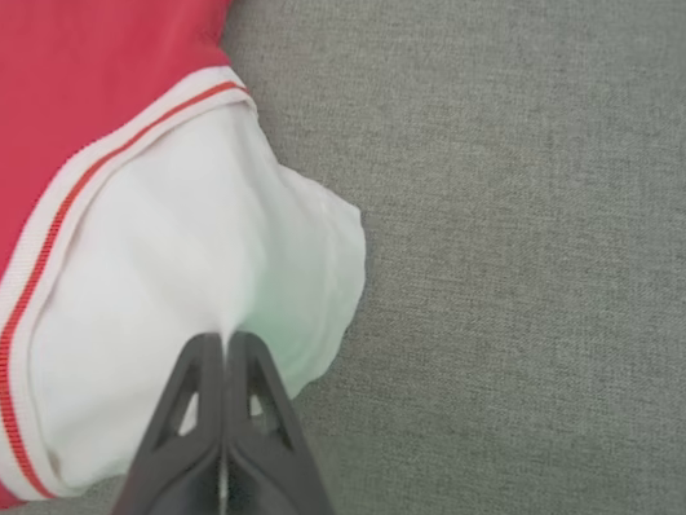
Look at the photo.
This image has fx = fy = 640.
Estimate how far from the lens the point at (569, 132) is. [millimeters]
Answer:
248 mm from the camera.
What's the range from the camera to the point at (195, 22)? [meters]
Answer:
That's 0.233 m.
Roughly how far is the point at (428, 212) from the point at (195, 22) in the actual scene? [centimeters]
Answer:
~11.1 cm
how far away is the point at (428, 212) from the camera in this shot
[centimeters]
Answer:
Around 23.3 cm.
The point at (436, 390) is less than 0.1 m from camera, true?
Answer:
No
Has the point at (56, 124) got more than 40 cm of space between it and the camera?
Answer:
No
